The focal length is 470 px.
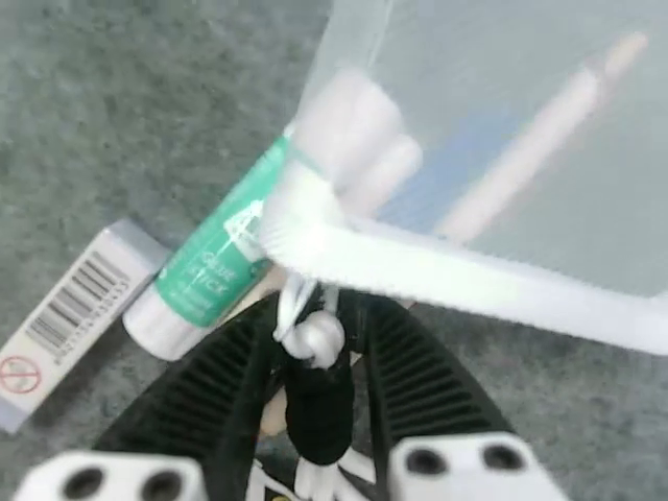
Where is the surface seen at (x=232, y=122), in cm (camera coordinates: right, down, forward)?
(-2.1, -2.7, 10.4)

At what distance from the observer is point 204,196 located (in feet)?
0.36

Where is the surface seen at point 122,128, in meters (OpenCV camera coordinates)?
(-0.045, -0.025, 0.104)

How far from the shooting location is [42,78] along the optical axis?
0.10 m

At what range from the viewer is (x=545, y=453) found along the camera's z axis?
130mm

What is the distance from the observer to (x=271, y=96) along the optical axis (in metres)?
0.10

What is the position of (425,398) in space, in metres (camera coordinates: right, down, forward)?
(0.019, 0.030, 0.093)

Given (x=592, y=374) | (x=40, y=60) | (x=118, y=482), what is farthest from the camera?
(x=592, y=374)

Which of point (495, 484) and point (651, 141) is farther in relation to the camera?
point (651, 141)

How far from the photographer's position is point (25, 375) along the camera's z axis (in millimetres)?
115

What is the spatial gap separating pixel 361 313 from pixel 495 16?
0.241 feet

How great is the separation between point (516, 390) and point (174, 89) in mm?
111

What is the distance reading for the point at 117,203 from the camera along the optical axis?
10.8cm

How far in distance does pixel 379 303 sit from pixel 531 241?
0.04 metres

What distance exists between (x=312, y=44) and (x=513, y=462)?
0.09 metres

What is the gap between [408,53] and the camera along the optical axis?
10.3 centimetres

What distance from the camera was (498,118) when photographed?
0.11 meters

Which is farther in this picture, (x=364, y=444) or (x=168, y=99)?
(x=364, y=444)

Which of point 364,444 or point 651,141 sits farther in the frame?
point 364,444

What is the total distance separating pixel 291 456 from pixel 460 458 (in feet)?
0.23

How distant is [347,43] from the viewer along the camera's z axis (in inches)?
4.00

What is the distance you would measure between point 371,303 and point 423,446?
4.6cm

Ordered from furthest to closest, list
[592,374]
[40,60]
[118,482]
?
1. [592,374]
2. [40,60]
3. [118,482]
